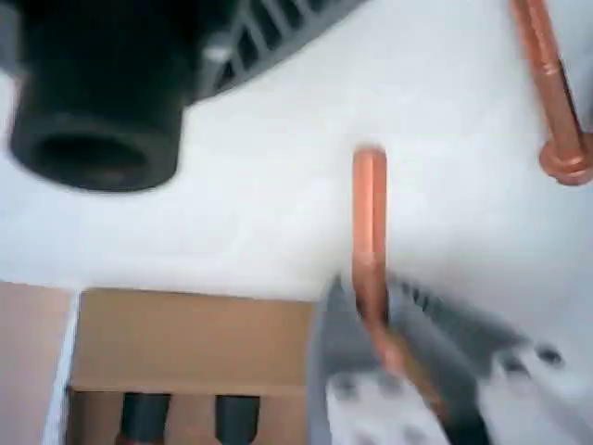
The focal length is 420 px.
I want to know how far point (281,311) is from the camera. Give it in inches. Seen from the camera, point (281,311) lies at a depth of 11.2 inches.
